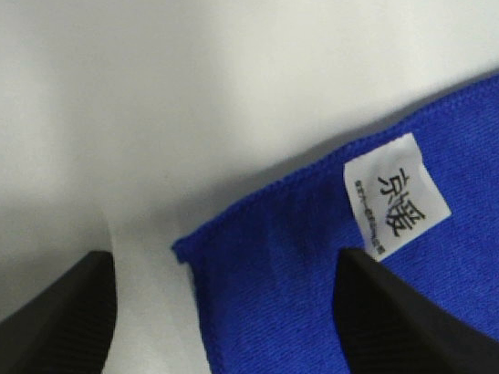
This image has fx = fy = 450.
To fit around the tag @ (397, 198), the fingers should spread 25 mm.
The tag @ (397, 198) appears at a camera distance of 134 mm.
